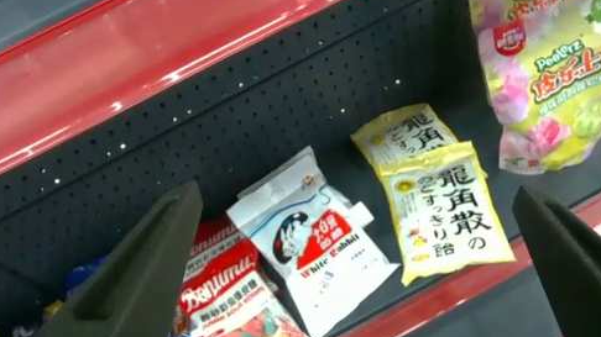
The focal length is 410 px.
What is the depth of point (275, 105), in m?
0.580
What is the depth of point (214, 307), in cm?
52.2
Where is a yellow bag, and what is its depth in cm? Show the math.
Pixel: (447, 222)
Opposite edges: (393, 223), (490, 200)
Apparent span = √((490 − 393)² + (223 − 200)²) = 100 px
Actual span ≈ 12.3 cm
Distance = focal length × actual span ÷ apparent span = 410 × 12.3 ÷ 100 = 50.4 cm
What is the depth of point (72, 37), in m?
0.164
